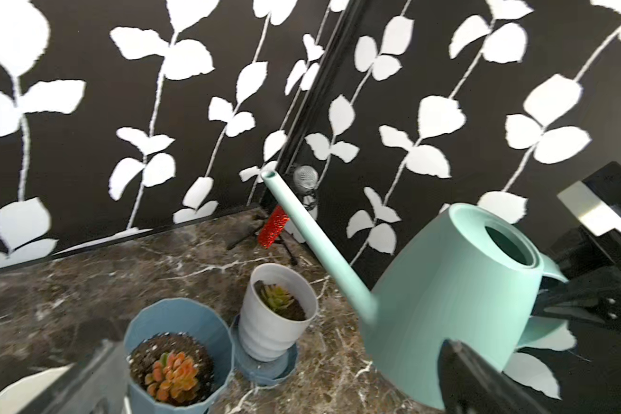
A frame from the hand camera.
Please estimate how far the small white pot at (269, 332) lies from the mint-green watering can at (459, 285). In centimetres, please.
roughly 34.2 cm
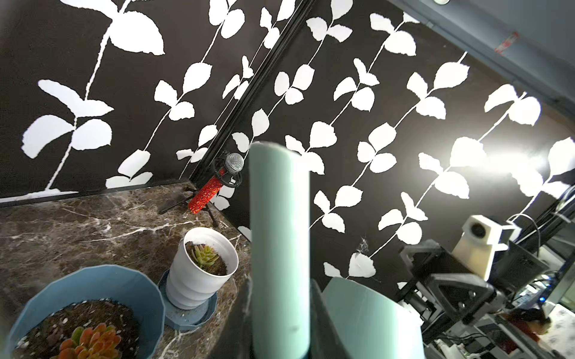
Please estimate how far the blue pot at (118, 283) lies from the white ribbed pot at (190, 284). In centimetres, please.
roughly 12.4 cm
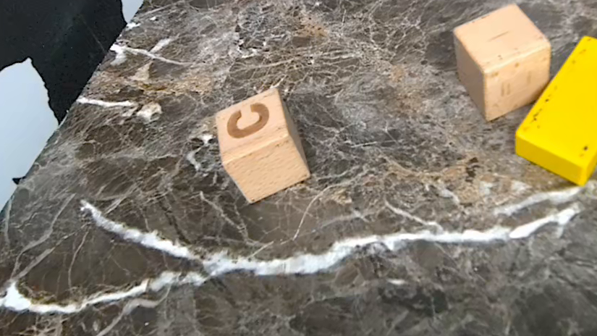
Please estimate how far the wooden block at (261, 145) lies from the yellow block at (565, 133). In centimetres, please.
roughly 11.7 cm
